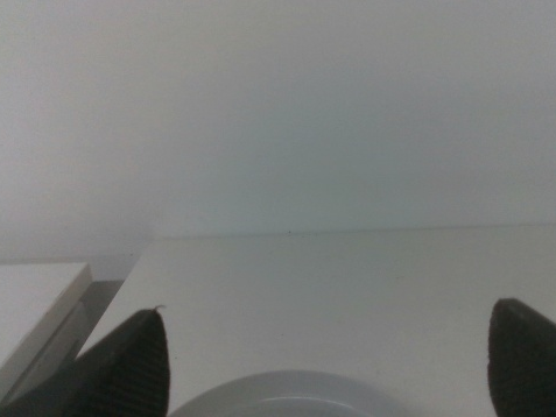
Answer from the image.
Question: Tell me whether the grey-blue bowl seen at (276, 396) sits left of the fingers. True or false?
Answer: true

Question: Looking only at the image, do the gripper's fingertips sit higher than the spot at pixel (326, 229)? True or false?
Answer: false

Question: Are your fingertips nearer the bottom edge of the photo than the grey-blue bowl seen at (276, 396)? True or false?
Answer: false

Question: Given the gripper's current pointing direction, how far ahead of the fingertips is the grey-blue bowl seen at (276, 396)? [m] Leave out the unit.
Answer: 0.204

